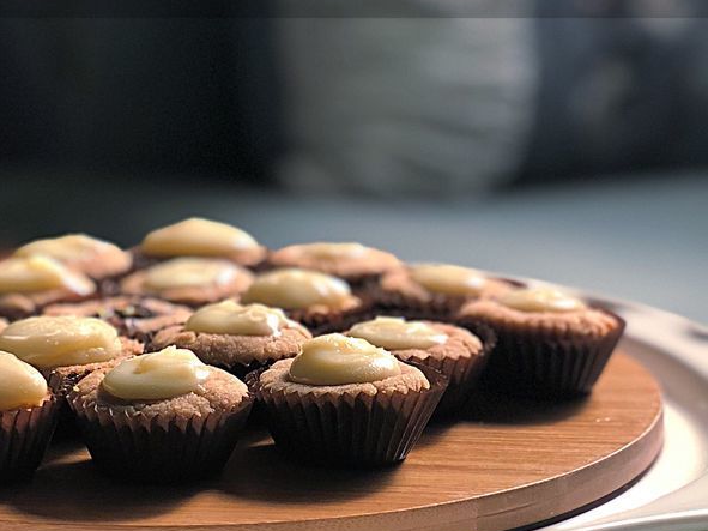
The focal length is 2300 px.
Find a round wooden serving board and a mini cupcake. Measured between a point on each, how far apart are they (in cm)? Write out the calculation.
Round wooden serving board: pixel (187, 523), depth ≈ 56.0 cm
Mini cupcake: pixel (345, 403), depth ≈ 58.2 cm
Offset across the image ≈ 4.7 cm
Depth offset = 58.2 - 56.0 = 2.2 cm
Straight-line distance = √(offset across the image² + depth offset²) = √(4.7² + 2.2²) = 5.2 cm
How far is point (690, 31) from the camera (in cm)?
116.5
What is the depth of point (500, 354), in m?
0.631
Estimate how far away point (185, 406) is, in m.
0.585
